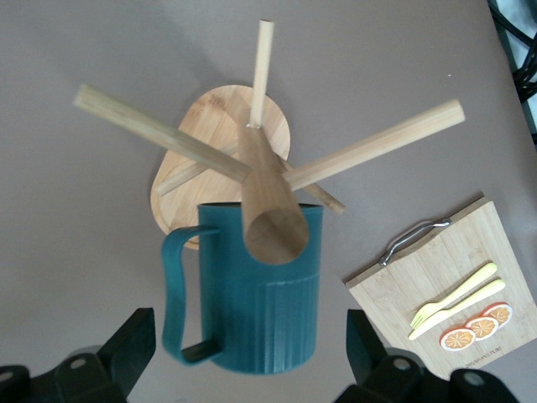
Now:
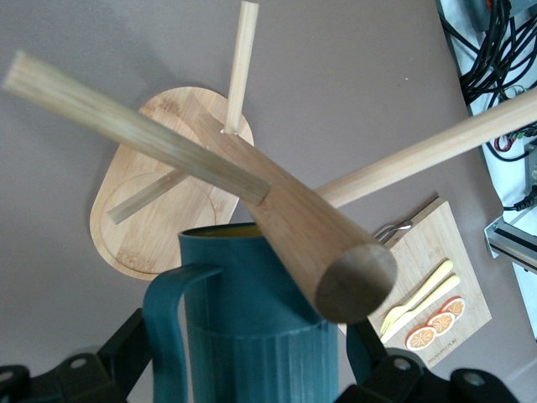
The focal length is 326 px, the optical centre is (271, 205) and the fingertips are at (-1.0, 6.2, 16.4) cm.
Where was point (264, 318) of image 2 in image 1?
[248, 269]
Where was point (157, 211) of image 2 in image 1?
[204, 190]
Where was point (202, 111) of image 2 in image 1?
[244, 106]
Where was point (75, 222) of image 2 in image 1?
[140, 196]
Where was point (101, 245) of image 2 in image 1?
[158, 216]
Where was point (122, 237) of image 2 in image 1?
[175, 210]
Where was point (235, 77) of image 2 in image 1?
[256, 81]
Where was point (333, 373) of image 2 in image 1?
[311, 322]
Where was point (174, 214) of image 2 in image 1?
[218, 194]
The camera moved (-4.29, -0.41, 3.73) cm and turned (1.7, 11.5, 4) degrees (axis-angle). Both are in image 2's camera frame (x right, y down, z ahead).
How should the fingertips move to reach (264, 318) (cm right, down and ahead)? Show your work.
Match in image 1: (248, 269)
Lens distortion: small
Corrected for the turn = (248, 269) rotated by (-1.7, -11.5, -4) degrees = (185, 285)
Shift in x = 185 − 264 = -79 px
Pixels from centre = 185 − 271 = -86 px
Depth = (focal length × move right − pixels from centre × move ahead) ÷ shift = (326 × (-4.29) − (-86) × 3.73) ÷ (-79) = (-1398.54 − (-320.78)) ÷ (-79) = -1077.76 ÷ (-79) = 13.6 cm
Right of the camera = (x − centre x) × depth ÷ focal length = (264 − 271) × 13.6 ÷ 326 = -0.3 cm
Down from the camera = (y − centre y) × depth ÷ focal length = (318 − 205) × 13.6 ÷ 326 = 4.7 cm
From the fingertips = (right, down, depth) − fingertips = (-0.3, 4.7, 13.6) − (-1.0, 6.2, 16.4) = (0.7, -1.5, -2.8) cm
Between the fingers? maybe
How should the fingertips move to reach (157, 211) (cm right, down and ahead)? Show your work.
Match in image 1: (204, 190)
Lens distortion: small
Corrected for the turn = (204, 190) rotated by (-1.7, -11.5, -4) degrees = (131, 206)
Shift in x = 131 − 157 = -26 px
Pixels from centre = 131 − 271 = -140 px
Depth = (focal length × move right − pixels from centre × move ahead) ÷ shift = (326 × (-4.29) − (-140) × 3.73) ÷ (-26) = (-1398.54 − (-522.2)) ÷ (-26) = -876.34 ÷ (-26) = 33.7 cm
Right of the camera = (x − centre x) × depth ÷ focal length = (157 − 271) × 33.7 ÷ 326 = -11.8 cm
Down from the camera = (y − centre y) × depth ÷ focal length = (211 − 205) × 33.7 ÷ 326 = 0.6 cm
From the fingertips = (right, down, depth) − fingertips = (-11.8, 0.6, 33.7) − (-1.0, 6.2, 16.4) = (-10.8, -5.6, 17.3) cm
Between the fingers? no
